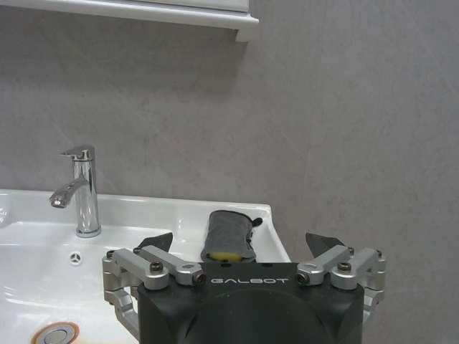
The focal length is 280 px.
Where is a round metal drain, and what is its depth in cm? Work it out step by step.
Location: (59, 332)
Opposite edges: (37, 333), (78, 333)
Span in the image = 78 - 37 = 41 px
Actual span ≈ 6.9 cm
Distance = focal length × actual span / span in the image = 280 × 6.9 / 41 = 47.1 cm
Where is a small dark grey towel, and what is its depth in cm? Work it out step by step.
Location: (230, 233)
Opposite edges: (207, 234), (250, 242)
Span in the image = √((250 - 207)² + (242 - 234)²) = 44 px
Actual span ≈ 8.8 cm
Distance = focal length × actual span / span in the image = 280 × 8.8 / 44 = 56.0 cm
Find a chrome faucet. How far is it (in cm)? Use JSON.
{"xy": [82, 186], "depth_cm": 55.5}
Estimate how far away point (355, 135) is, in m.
0.67
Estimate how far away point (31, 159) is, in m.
0.63
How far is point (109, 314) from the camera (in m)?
0.53
